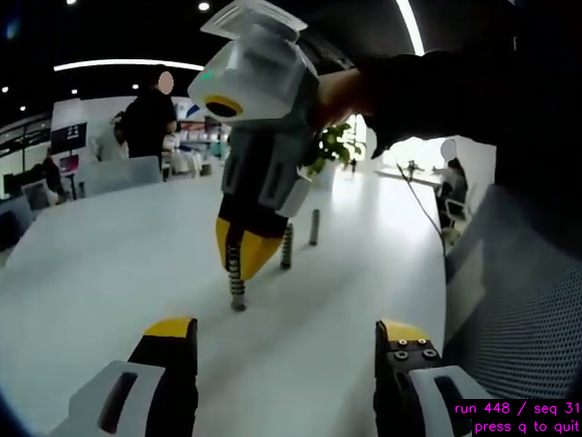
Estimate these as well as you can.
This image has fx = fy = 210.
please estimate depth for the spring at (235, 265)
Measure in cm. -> It's about 17.1 cm away.
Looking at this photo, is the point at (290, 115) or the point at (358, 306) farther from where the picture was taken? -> The point at (358, 306) is further.
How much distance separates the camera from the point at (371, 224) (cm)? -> The depth is 47.4 cm.
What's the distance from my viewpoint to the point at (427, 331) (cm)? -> That's 15.7 cm.
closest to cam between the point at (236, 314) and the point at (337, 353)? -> The point at (337, 353).
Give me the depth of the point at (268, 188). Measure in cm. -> 15.4 cm from the camera.
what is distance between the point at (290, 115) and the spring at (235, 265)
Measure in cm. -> It's about 12.4 cm.
